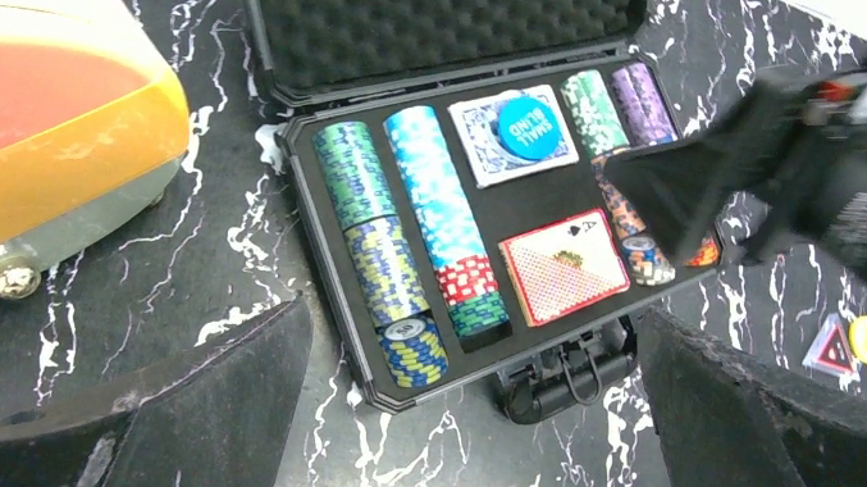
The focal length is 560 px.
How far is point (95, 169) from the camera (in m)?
0.26
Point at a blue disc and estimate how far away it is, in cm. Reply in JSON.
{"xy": [528, 131], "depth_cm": 40.8}
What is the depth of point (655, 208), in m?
0.28
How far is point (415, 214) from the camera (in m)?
0.39
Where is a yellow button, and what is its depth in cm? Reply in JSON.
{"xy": [863, 333], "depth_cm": 59.1}
